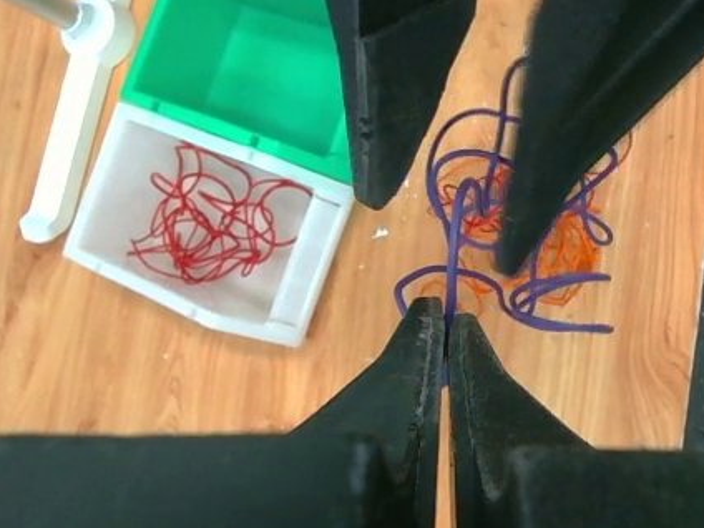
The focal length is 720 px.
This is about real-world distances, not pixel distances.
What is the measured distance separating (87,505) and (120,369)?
61.5 centimetres

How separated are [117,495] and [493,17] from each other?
1.690 feet

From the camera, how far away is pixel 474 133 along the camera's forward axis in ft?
1.647

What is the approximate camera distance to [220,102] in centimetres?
59.4

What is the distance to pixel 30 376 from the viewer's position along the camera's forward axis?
26.03 inches

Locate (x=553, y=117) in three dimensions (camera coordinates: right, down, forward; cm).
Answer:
(3.8, -2.8, 13.1)

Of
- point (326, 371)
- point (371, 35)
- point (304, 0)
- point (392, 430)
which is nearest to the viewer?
point (392, 430)

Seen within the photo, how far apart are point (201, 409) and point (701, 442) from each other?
1.207 ft

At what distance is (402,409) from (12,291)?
0.661 metres

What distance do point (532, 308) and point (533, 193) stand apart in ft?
1.129

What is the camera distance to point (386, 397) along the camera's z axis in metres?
0.095

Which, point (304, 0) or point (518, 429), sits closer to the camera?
point (518, 429)

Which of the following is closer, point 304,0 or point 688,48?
point 688,48

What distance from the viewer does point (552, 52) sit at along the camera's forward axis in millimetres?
124

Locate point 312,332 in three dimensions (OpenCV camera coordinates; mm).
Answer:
(-27, 51, 546)

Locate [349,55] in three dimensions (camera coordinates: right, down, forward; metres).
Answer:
(0.000, -0.045, 0.153)

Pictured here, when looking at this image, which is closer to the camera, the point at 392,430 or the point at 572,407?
the point at 392,430

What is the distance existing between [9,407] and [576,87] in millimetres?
654

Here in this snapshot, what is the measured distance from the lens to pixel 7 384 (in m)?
0.671

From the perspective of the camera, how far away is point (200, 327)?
0.590 m

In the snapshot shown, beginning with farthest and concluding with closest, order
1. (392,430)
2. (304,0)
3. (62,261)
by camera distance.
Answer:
(62,261) → (304,0) → (392,430)

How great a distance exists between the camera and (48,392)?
2.135 ft

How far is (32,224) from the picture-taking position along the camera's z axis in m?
0.638
